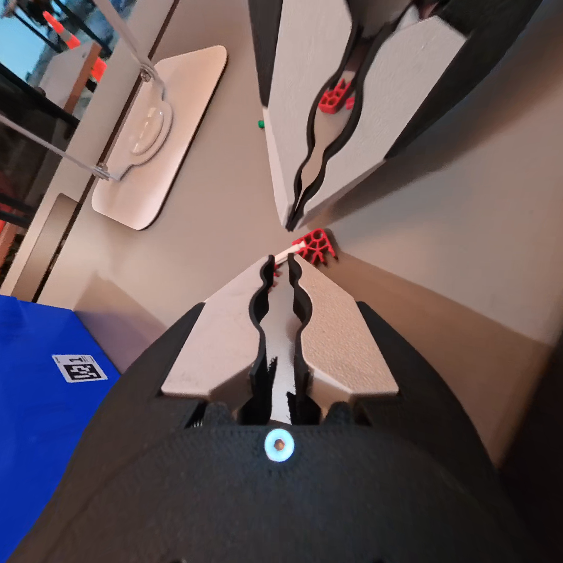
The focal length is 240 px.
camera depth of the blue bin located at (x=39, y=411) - 14.5 centimeters
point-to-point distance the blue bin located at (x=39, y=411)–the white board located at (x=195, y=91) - 32.3 centimeters
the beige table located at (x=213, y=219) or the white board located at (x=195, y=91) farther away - the white board
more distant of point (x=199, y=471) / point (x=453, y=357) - point (x=453, y=357)
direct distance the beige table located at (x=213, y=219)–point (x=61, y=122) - 134.8 centimeters
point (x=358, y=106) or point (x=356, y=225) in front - point (x=358, y=106)
